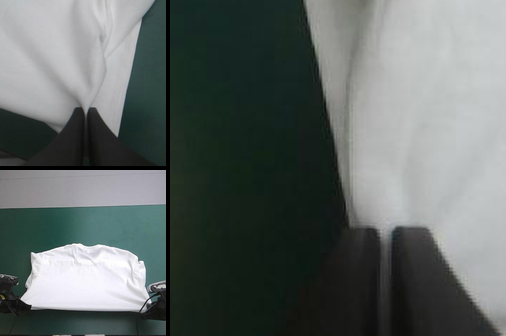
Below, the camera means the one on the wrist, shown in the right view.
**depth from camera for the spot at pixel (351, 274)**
The camera is 9.9 cm from the spot at pixel (351, 274).

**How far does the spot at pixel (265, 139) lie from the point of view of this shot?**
Close to 19.1 cm.

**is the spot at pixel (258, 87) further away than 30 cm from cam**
No

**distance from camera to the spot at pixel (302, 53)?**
The depth is 18.8 cm.

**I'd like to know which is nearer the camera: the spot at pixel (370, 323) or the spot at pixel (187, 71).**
That's the spot at pixel (370, 323).

